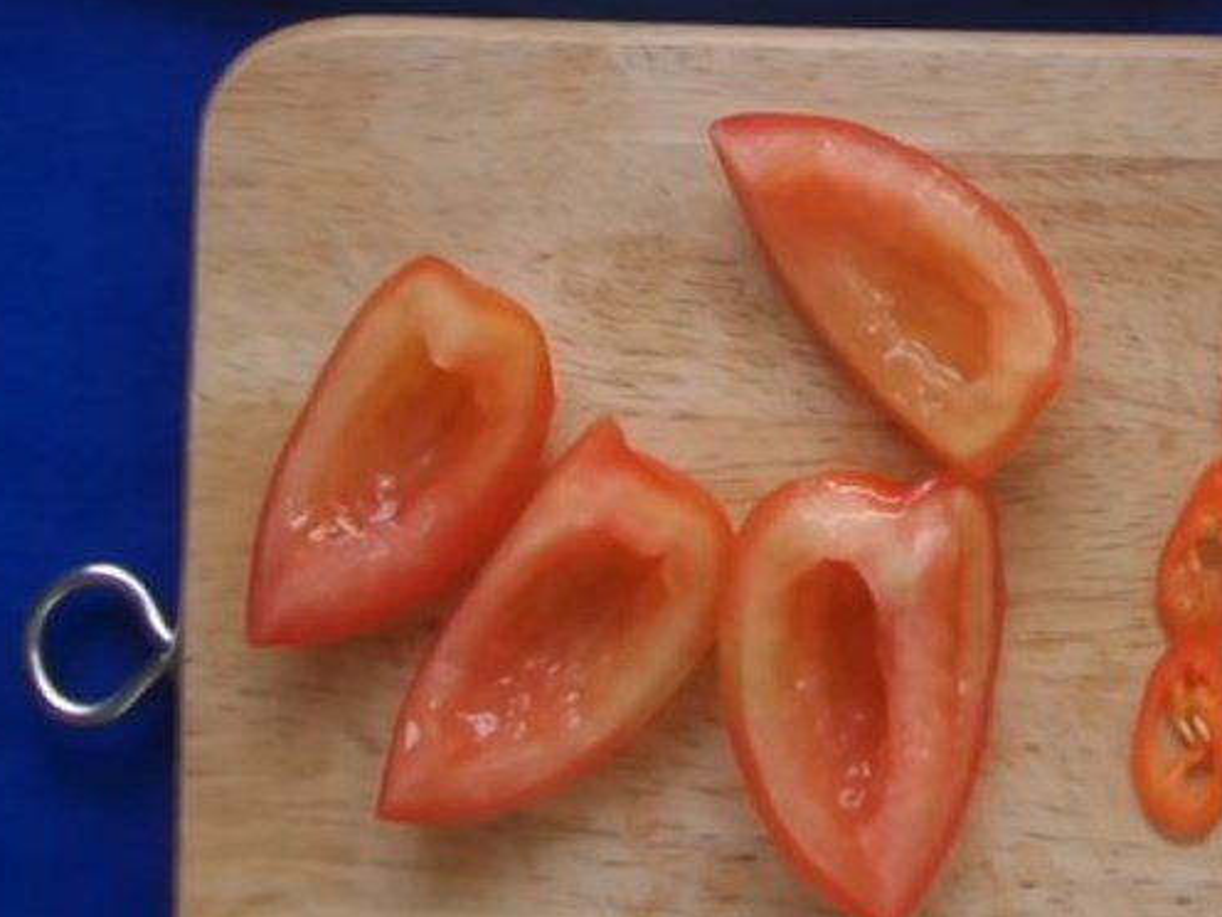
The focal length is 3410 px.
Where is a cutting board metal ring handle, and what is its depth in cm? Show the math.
Position in the image: (134, 681)
Edge pixels: (60, 718), (134, 575)
Apparent size = √((134 − 60)² + (718 − 575)²) = 161 px
Real size ≈ 2.7 cm
Depth = focal length × real size / apparent size = 3410 × 2.7 / 161 = 57.2 cm
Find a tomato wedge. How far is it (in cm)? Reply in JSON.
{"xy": [865, 676], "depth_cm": 54.2}
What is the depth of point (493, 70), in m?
0.554
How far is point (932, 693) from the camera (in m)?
0.525
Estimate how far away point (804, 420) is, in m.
0.552
